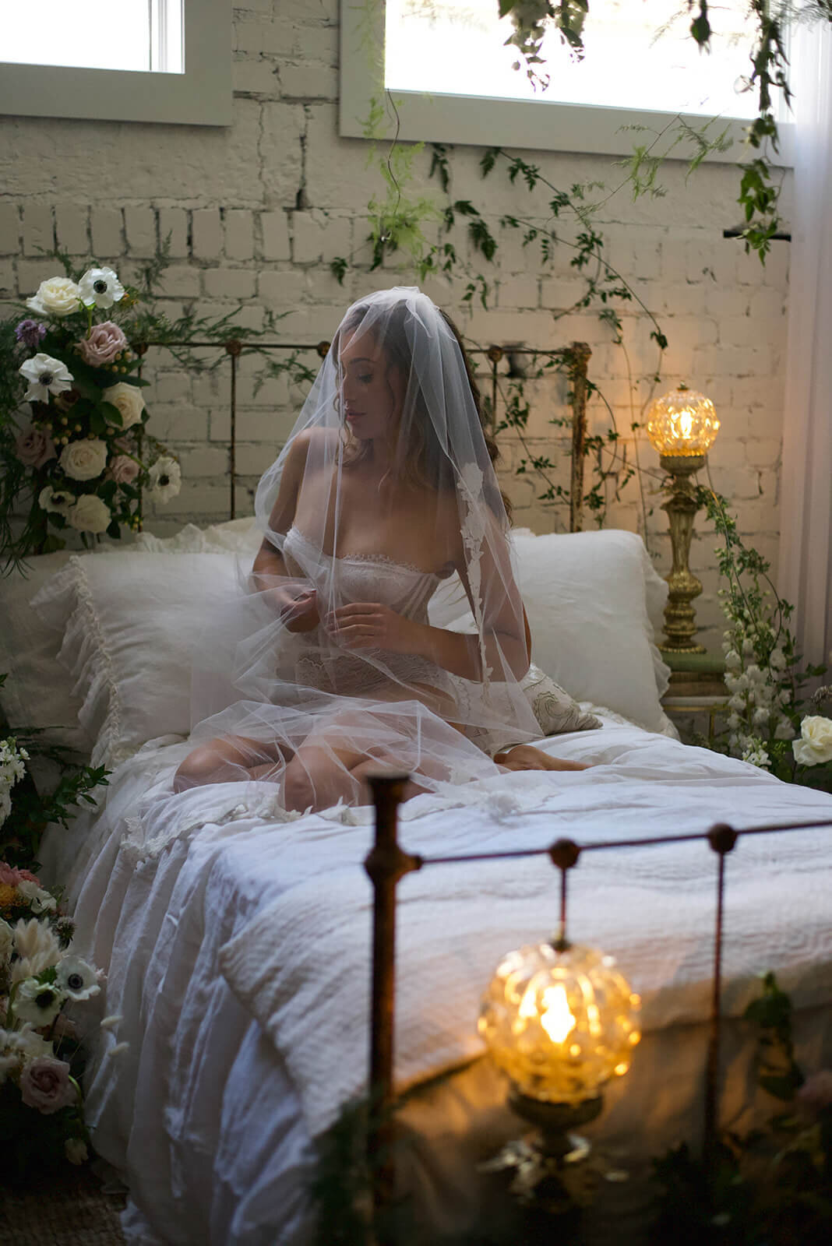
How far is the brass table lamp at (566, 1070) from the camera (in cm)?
111.0
